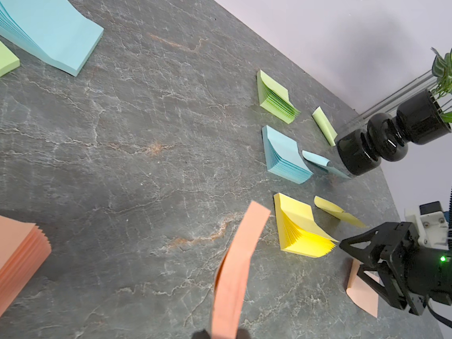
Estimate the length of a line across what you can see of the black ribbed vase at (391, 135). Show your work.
Actual size ≈ 9.6 cm
Edges: (379, 113), (403, 157)
Size in pixels = √((403 − 379)² + (157 − 113)²) = 50 px
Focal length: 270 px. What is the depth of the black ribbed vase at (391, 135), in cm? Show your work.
Distance = focal length × actual size ÷ size in pixels = 270 × 9.6 ÷ 50 = 51.8 cm
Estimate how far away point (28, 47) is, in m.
0.243
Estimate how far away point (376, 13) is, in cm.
59.7
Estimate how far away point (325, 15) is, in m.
0.585
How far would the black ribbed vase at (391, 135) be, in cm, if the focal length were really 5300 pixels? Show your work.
Distance = focal length × actual size ÷ size in pixels = 5300 × 9.6 ÷ 50 = 1017.6 cm
